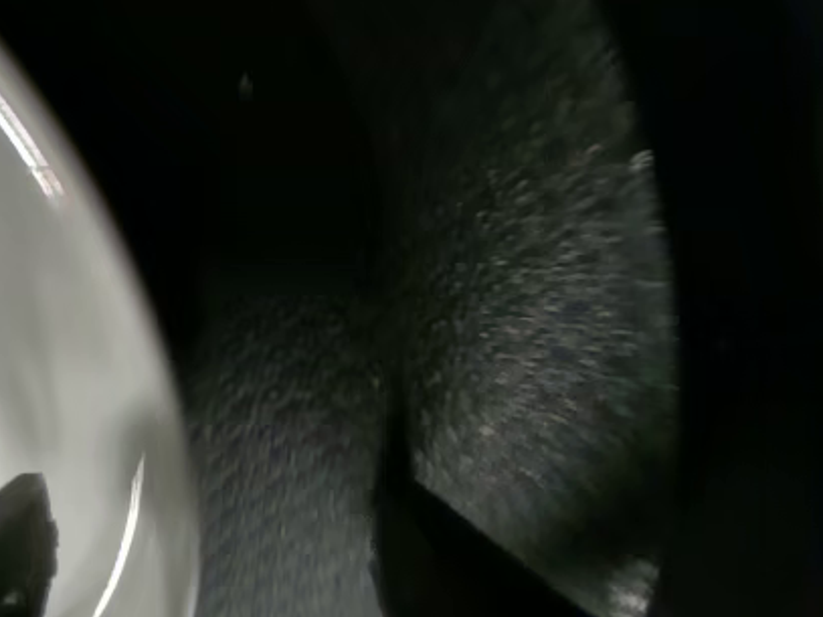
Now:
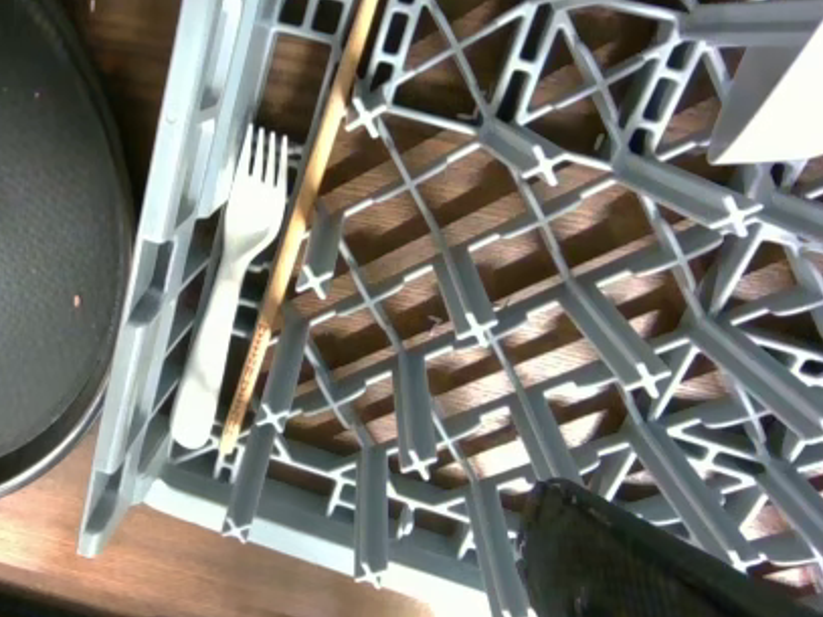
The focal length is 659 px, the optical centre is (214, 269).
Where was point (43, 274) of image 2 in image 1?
out of view
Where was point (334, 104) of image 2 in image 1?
out of view
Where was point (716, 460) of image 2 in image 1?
out of view
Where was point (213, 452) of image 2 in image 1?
out of view
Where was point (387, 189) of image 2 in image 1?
out of view
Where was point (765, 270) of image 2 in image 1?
out of view
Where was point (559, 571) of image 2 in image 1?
on the gripper
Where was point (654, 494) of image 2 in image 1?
out of view
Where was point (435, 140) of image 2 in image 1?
out of view
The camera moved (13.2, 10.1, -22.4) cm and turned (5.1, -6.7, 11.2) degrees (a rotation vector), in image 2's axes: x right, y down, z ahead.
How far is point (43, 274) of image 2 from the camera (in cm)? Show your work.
Match in image 1: out of view, so can't triangulate
Depth ≈ 33.9 cm
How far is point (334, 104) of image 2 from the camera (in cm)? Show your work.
Match in image 1: out of view, so can't triangulate
Depth ≈ 25.9 cm
